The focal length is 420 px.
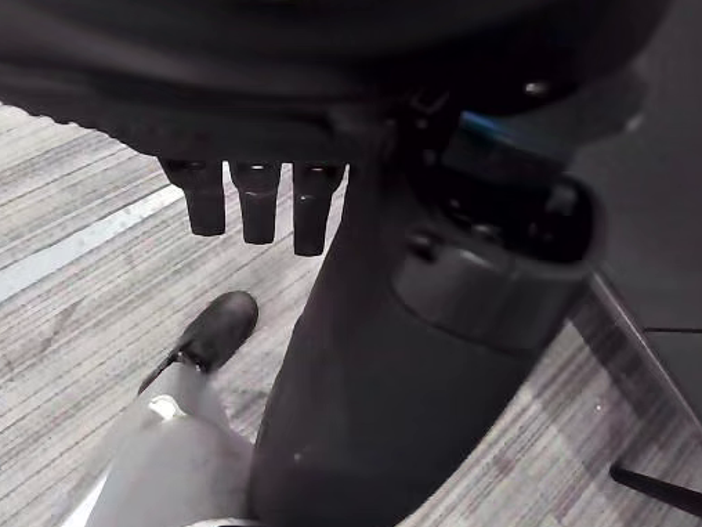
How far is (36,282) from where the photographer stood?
1.669 feet

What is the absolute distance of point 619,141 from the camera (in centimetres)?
37.6

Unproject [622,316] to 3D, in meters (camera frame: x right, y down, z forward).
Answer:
(0.315, 0.061, 0.516)

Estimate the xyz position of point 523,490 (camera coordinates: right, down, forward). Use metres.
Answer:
(0.276, 0.367, 0.709)

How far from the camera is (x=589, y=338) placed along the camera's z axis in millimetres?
799

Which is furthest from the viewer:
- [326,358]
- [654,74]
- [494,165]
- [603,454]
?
[603,454]

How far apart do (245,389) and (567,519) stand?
1.913ft

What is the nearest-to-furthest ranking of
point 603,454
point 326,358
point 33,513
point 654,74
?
point 326,358 → point 654,74 → point 33,513 → point 603,454

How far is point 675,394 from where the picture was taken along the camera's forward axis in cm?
53.2

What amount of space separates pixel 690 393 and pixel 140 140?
0.63m

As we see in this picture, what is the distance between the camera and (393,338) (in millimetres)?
74

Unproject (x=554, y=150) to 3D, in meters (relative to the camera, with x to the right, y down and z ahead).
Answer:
(0.029, -0.016, 0.062)

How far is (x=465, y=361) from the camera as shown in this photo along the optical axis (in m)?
0.07

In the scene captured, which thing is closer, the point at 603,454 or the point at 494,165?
the point at 494,165

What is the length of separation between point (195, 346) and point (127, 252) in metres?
0.16

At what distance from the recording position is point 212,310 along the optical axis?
0.57 m

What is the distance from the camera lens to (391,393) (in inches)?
3.19

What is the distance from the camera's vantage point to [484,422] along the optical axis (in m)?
0.08

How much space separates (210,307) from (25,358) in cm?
23.2

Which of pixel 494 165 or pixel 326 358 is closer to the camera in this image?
pixel 494 165

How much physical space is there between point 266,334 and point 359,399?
534 millimetres

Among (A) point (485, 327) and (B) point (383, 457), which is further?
(B) point (383, 457)

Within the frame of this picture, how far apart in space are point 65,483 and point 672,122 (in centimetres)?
72.6
